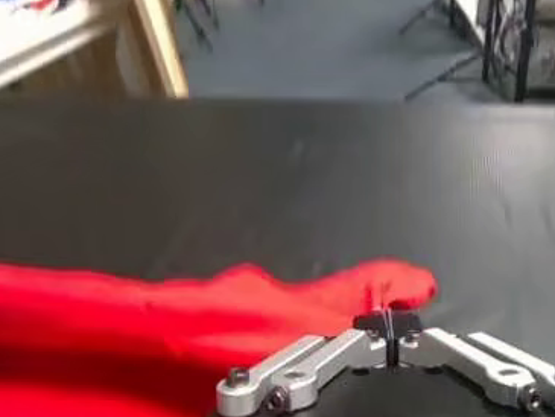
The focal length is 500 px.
Which one is more in the foreground, the spot at (14, 31) or the spot at (285, 82)?
(A) the spot at (285, 82) (B) the spot at (14, 31)
Answer: (B) the spot at (14, 31)
What's the length of the vector from the spot at (487, 47) to the spot at (28, 105)?
(A) 0.64 metres (B) 1.86 metres (C) 0.38 metres (D) 1.09 metres
Answer: (B) 1.86 metres
For the log: distance between the spot at (472, 32) and the spot at (283, 78)?
(A) 1.22 metres (B) 2.41 metres (C) 4.76 metres (D) 0.62 metres
Answer: (A) 1.22 metres
dist the spot at (14, 31) to the spot at (285, 82)?
(A) 3.91 metres (B) 1.84 metres
Answer: (B) 1.84 metres
Check: the spot at (472, 32) nearer than 2 metres to camera?
(A) Yes (B) No
Answer: (B) No
Does the camera see the spot at (487, 47) at a greater distance than the spot at (283, 78)?
(A) Yes (B) No
Answer: (B) No
Which is the far one, the spot at (28, 105) or the spot at (324, 172)?
(A) the spot at (28, 105) (B) the spot at (324, 172)
Answer: (A) the spot at (28, 105)
